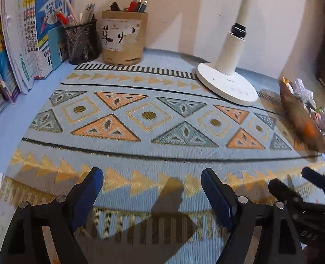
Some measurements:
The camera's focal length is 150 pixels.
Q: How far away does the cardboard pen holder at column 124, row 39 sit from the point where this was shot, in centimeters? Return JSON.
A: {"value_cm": 22.2}
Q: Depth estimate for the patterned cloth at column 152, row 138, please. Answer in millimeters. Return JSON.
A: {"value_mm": 164}
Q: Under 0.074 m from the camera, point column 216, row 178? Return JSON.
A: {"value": false}
